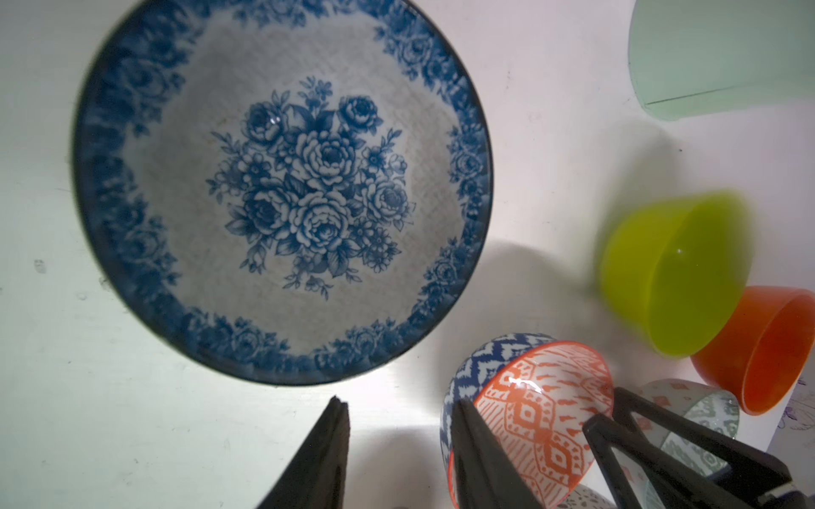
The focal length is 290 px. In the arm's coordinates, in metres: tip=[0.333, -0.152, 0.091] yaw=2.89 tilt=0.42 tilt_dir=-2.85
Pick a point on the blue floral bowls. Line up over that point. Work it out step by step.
Blue floral bowls: pixel (282, 190)
Where the gripper would land: (353, 306)
Error right in the picture ≈ -0.032 m
Error up in the picture ≈ 0.066 m
Picture right, in the arm's axes = (cos(yaw), sin(yaw)) = (cos(2.89), sin(2.89)) = (-0.969, 0.249)
Picture up, in the arm's axes = (-sin(yaw), cos(yaw)) = (-0.249, -0.969)
Move = error right × picture right + error up × picture up = -0.032 × (-0.969, 0.249) + 0.066 × (-0.249, -0.969) = (0.015, -0.072) m
Target = tip + move = (0.333, -0.152) + (0.015, -0.072) = (0.348, -0.224) m
Length of the move = √(0.015² + (-0.072)²) = 0.074 m
Already lined up (within 0.02 m)? 0.074 ≥ 0.02, so no
